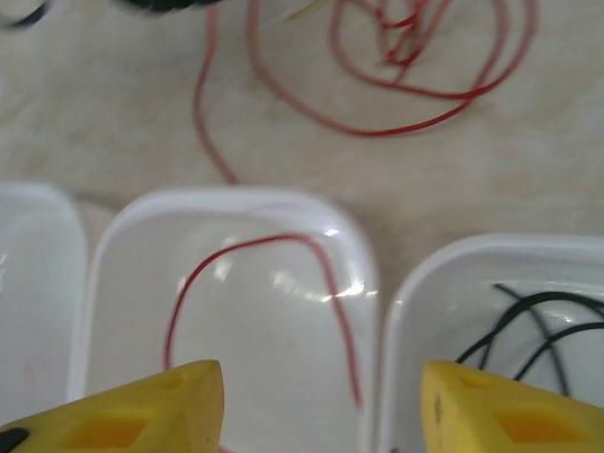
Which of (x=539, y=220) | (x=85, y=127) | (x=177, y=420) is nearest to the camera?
(x=177, y=420)

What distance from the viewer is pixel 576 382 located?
8.83 inches

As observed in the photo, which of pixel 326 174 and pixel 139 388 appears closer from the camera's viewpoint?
pixel 139 388

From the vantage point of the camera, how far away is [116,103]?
0.35 metres

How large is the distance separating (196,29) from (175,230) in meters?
0.16

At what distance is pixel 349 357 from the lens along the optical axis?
0.26 metres

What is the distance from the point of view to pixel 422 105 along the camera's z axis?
0.27 metres

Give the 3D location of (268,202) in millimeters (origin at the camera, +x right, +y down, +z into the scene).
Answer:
(-17, -13, 236)

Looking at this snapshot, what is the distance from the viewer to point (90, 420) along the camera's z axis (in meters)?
0.07

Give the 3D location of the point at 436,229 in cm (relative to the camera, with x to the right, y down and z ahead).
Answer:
(8.0, 0.2, 25.9)

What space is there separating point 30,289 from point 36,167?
99 millimetres

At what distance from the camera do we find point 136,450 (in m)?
0.06

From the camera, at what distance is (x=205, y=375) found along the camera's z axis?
8.4cm

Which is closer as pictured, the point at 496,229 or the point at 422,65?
the point at 496,229

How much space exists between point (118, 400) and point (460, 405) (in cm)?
5.6

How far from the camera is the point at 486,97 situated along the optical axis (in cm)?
25.7
